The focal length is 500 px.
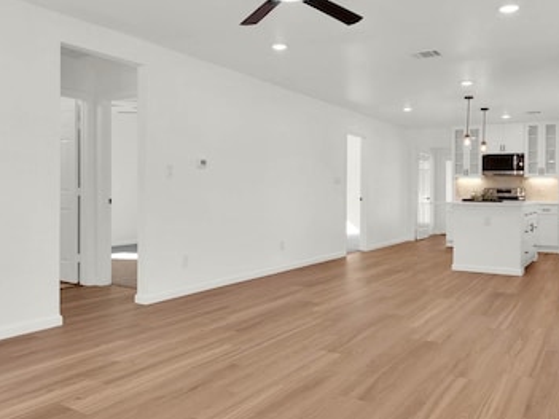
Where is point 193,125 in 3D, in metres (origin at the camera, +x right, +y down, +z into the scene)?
(-0.95, -0.96, 5.69)

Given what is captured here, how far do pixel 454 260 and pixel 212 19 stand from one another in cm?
491

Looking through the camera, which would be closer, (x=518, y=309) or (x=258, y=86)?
(x=518, y=309)

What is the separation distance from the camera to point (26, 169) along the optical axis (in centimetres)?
419

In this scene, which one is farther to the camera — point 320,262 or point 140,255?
point 320,262

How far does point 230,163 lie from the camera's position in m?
6.22

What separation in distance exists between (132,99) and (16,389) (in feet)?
11.9

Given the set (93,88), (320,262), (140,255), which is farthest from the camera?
(320,262)

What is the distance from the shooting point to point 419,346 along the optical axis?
3.73 metres

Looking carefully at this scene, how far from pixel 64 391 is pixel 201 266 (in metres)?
2.84

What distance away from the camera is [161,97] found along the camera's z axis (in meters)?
5.32

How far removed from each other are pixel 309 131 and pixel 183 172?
9.25 ft

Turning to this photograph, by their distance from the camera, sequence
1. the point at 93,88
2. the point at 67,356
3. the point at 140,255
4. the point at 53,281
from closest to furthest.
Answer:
1. the point at 67,356
2. the point at 53,281
3. the point at 140,255
4. the point at 93,88

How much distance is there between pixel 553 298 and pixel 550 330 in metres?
1.41

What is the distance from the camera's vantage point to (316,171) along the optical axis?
7.99 metres

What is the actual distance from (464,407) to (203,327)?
2.31 meters

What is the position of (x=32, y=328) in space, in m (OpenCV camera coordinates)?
(-1.98, 0.95, 4.27)

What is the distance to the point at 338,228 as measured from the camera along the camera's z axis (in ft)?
28.3

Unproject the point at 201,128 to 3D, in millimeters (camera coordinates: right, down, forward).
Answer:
(-880, -938, 5797)

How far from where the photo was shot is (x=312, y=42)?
16.2 feet

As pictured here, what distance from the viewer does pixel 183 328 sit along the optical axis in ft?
14.1

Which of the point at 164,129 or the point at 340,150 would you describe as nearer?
the point at 164,129

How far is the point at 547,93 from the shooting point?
703 centimetres
